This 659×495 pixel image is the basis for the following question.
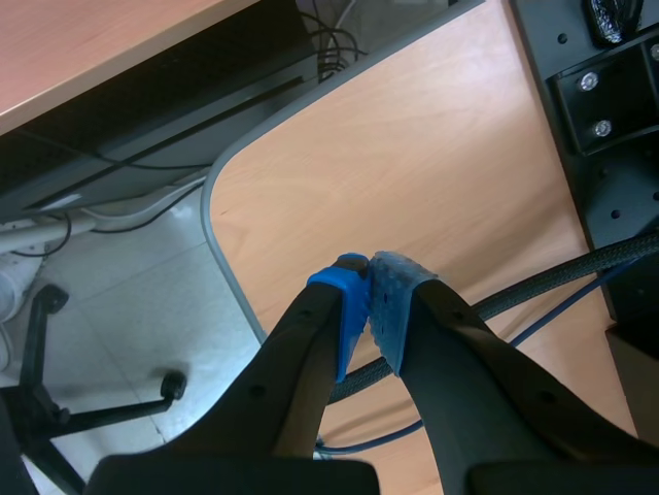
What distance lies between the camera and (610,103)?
0.253 metres

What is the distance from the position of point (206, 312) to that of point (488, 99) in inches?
35.33

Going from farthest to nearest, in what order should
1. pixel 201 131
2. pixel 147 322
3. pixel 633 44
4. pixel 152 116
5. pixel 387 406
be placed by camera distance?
pixel 147 322
pixel 201 131
pixel 152 116
pixel 387 406
pixel 633 44

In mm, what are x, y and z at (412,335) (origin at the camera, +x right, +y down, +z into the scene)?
(20, 20, 101)

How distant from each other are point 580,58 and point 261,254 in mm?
242

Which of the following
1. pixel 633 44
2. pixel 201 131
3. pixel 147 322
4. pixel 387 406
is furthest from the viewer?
pixel 147 322

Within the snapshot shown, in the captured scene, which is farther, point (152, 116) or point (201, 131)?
point (201, 131)

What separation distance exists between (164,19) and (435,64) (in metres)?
0.177

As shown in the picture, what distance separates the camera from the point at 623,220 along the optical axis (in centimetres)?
27.8

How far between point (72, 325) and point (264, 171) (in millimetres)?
996

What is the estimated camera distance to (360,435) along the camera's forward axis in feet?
1.035

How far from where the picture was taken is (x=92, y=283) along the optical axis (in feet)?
3.278

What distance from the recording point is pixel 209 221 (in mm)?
275

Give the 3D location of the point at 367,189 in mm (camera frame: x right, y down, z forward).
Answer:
(23, -45, 274)

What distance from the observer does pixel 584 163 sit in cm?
26.7

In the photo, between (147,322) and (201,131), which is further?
(147,322)

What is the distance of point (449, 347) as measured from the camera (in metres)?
0.082

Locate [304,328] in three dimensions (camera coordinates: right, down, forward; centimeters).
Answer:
(-0.6, 1.5, 8.5)

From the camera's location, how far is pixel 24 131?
41.1 cm

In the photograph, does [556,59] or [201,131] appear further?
[201,131]

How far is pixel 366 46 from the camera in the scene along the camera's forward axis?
88.9 cm

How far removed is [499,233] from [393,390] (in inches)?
5.49

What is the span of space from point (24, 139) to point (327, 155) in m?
0.358
